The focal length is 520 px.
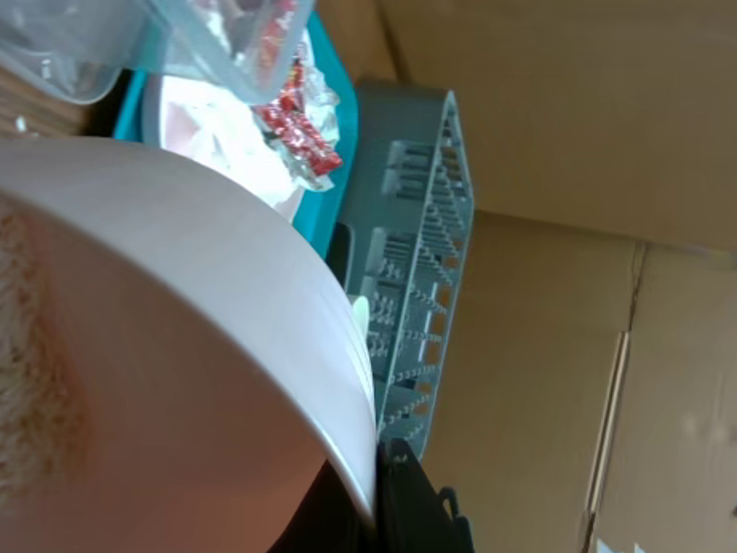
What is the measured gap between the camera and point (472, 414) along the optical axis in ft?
3.87

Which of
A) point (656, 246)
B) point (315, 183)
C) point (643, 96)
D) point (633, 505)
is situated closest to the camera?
point (315, 183)

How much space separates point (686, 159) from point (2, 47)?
818 millimetres

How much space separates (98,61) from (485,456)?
3.698ft

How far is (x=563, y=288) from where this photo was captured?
1188 millimetres

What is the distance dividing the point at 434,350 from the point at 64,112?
2.807 ft

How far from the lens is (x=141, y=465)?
0.443 ft

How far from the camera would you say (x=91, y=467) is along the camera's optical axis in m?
0.13

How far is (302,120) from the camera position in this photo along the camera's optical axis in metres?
0.35

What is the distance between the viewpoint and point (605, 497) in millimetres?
1086

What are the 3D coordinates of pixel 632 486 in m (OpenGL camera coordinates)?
(0.554, -0.441, -1.079)

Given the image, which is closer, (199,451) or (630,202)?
(199,451)

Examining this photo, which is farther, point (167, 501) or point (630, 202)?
point (630, 202)

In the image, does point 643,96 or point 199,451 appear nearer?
point 199,451

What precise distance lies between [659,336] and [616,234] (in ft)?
0.80

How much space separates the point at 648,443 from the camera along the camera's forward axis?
108.9cm

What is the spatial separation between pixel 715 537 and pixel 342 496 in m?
1.29

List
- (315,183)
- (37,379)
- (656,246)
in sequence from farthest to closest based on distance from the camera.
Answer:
(656,246)
(315,183)
(37,379)

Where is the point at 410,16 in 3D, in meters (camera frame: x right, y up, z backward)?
(0.048, 0.298, -0.592)

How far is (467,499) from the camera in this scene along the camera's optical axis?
45.01 inches

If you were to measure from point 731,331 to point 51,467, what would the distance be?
1.30 meters

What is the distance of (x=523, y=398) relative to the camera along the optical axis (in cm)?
116.3

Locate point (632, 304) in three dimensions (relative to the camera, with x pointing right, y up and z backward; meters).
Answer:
(0.589, -0.062, -1.150)
